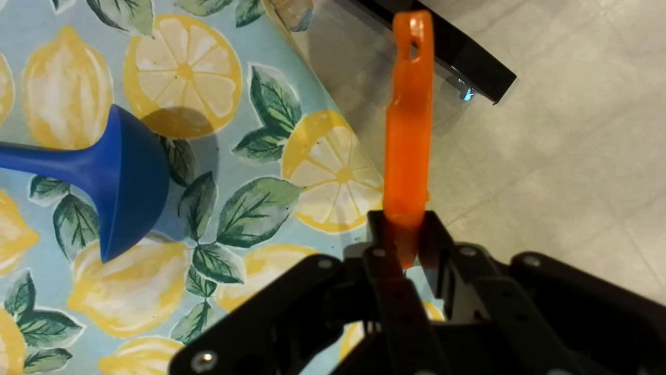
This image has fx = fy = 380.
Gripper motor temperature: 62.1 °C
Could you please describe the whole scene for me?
A black gripper is holding an orange plastic utensil or handle with a hole near its end, close to the edge of a surface covered in a lemon-patterned cloth. A blue ladle-like utensil rests on the cloth at the left. Beyond the edge, a pale tiled floor and a dark, shiny object can be seen.
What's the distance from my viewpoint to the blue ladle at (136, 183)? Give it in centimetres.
~19.3 centimetres
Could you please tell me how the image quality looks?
Slightly soft and a little grainy
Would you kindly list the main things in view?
Black gripper, orange utensil, blue ladle, lemon-patterned cloth, tiled floor, dark shiny object
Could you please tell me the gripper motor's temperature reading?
62.1 °C
